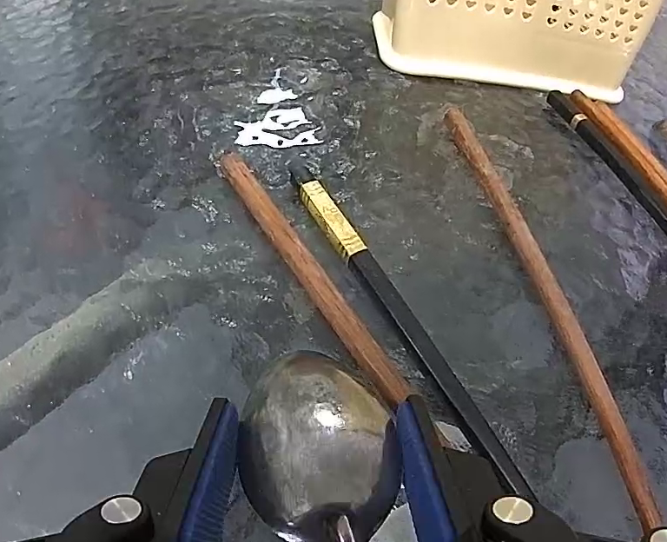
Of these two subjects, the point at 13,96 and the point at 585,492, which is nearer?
the point at 585,492

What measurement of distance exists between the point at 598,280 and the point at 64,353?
0.175 meters

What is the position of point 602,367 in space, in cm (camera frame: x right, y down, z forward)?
(8.5, 3.0, 15.1)

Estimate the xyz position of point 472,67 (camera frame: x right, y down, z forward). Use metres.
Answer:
(0.066, -0.096, 0.234)

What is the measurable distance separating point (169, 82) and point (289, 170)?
8.0cm

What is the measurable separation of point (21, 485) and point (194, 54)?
0.201 metres

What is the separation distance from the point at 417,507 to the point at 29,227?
153 mm

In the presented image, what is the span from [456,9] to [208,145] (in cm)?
12.2

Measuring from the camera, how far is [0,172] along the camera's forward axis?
17.8 cm

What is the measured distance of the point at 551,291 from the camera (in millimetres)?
159

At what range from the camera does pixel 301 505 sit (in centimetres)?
10.4

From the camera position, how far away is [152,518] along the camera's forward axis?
0.074m

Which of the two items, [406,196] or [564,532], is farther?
[406,196]

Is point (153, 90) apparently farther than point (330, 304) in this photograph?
Yes

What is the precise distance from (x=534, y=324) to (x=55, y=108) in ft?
0.690

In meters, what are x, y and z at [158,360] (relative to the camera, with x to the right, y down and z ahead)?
(-0.048, 0.025, 0.140)

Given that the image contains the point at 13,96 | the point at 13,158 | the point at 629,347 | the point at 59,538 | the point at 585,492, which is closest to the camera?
the point at 59,538

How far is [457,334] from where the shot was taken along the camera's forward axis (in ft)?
0.505

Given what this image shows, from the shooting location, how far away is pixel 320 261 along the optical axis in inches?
6.47

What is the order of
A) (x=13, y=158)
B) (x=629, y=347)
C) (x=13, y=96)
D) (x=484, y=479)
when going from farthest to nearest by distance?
(x=13, y=96) → (x=13, y=158) → (x=629, y=347) → (x=484, y=479)

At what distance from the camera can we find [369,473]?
106 mm

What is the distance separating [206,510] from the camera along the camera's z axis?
0.269 ft

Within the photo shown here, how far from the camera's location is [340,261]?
0.165 metres
